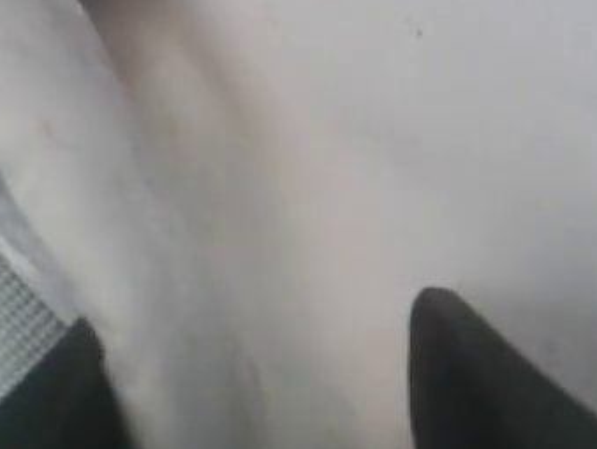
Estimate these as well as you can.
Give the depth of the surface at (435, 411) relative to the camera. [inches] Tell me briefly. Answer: In camera coordinates, the surface at (435, 411) has a depth of 4.3 in.
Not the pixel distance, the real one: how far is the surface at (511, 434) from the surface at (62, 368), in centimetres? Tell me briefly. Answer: As the crow flies, the surface at (511, 434) to the surface at (62, 368) is 4.8 cm.
